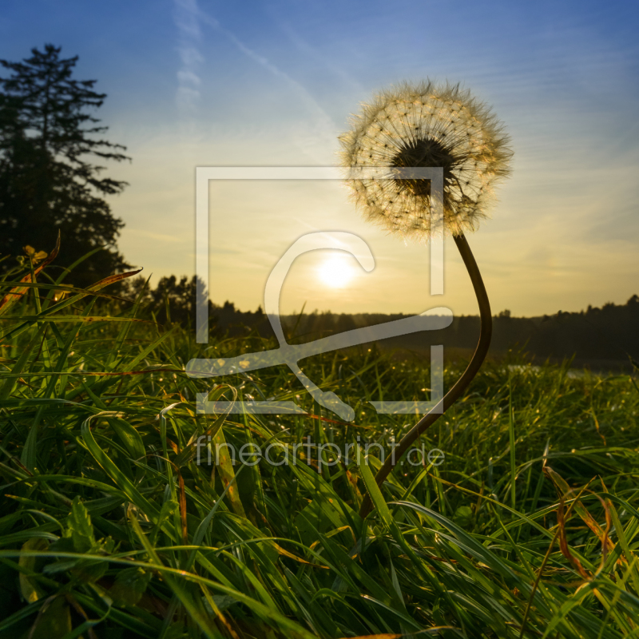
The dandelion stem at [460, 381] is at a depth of 0.17 m.
